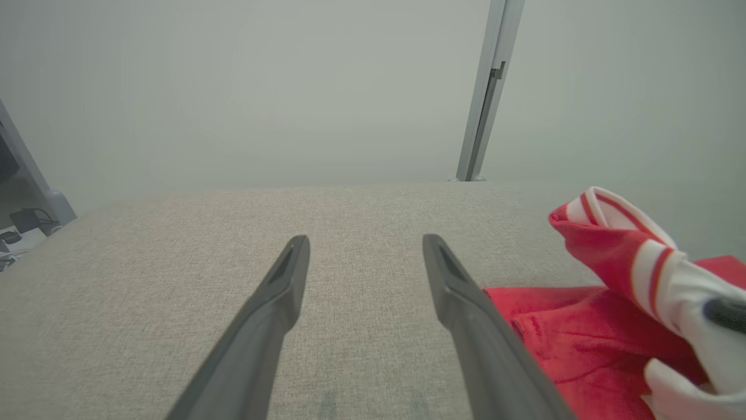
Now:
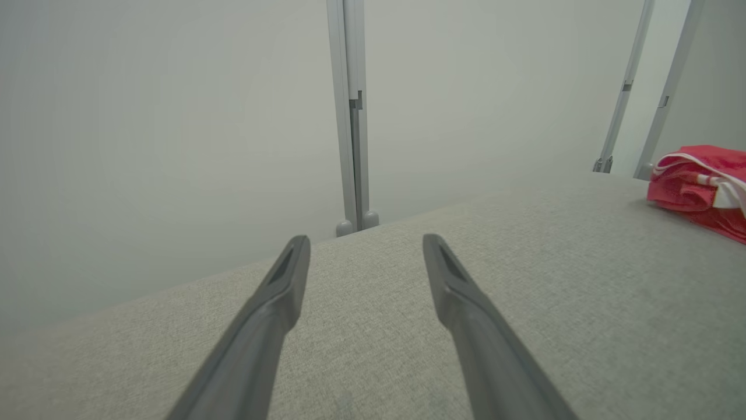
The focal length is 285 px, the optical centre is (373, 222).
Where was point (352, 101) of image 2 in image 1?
[493, 70]
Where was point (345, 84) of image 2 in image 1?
[491, 53]
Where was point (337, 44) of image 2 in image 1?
[495, 17]
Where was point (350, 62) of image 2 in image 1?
[502, 34]
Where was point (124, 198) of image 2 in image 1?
[304, 120]
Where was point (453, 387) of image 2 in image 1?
[527, 267]
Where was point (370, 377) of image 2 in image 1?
[474, 249]
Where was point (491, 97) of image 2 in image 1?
[640, 88]
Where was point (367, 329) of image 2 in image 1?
[475, 228]
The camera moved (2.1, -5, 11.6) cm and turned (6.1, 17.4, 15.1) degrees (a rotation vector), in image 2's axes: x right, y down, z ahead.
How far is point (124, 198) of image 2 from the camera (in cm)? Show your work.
In image 1: (304, 120)
Lens distortion: too large to triangulate
Depth by eye ≈ 42.5 cm
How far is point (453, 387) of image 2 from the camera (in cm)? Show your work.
In image 1: (527, 267)
Lens distortion: small
Corrected for the turn = (527, 267) rotated by (-6.1, -17.4, -15.1) degrees = (440, 264)
Shift in y = 264 - 387 = -123 px
Pixels from centre = 264 - 222 = 42 px
Depth = (focal length · move down - pixels from centre · move ahead) / shift = (285 · (-5) - 42 · 11.6) / (-123) = (-1425 - 487.2) / (-123) = -1912.2 / (-123) = 15.5 cm
